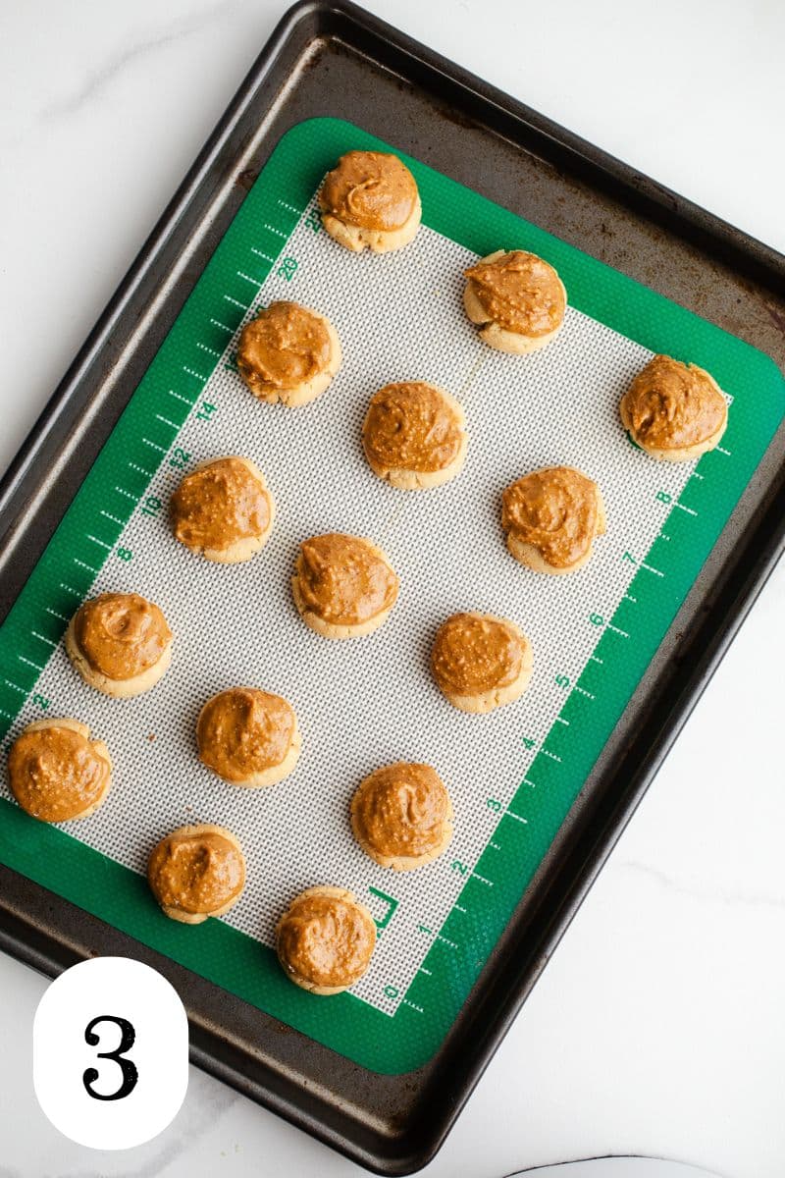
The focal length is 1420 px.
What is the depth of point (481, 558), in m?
0.523
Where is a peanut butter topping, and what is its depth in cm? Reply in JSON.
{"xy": [672, 405], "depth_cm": 51.0}
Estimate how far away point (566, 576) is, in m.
0.522
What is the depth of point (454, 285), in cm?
52.5
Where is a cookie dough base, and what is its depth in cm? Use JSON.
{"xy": [247, 542], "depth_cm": 51.2}
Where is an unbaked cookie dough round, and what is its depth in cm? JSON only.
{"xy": [402, 815], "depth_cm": 50.3}
